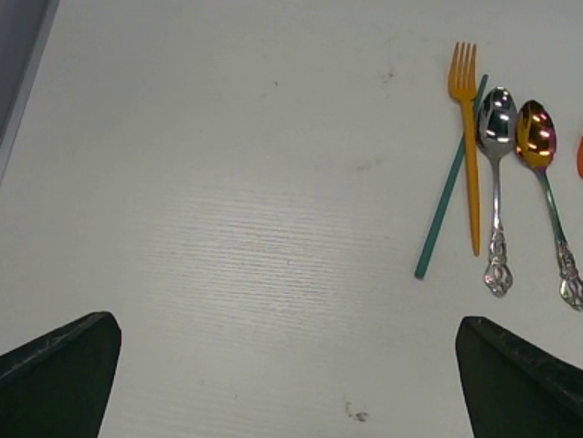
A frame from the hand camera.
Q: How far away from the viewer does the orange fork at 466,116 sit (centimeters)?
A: 46.5 centimetres
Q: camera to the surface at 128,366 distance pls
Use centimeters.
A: 39.5 centimetres
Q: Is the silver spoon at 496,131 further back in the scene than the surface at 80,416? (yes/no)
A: yes
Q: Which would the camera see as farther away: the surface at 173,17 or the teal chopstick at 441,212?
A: the surface at 173,17
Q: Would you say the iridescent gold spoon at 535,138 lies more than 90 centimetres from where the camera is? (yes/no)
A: no
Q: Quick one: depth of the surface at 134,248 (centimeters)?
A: 42.8 centimetres
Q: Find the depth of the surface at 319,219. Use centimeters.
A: 43.7 centimetres
